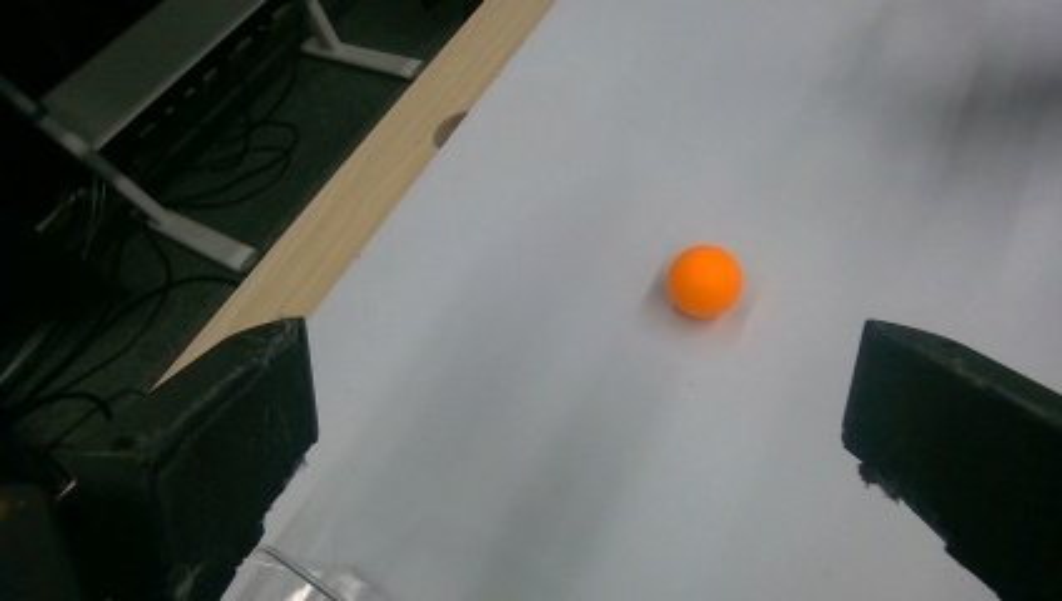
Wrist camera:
(1) open gripper how much for the ball?
1: 41 millimeters
2: 77 millimeters
3: 146 millimeters
Solution: 1
(2) Tell me the distance between the camera and the ball.
1: 291 millimeters
2: 34 millimeters
3: 69 millimeters
4: 142 millimeters
Solution: 1
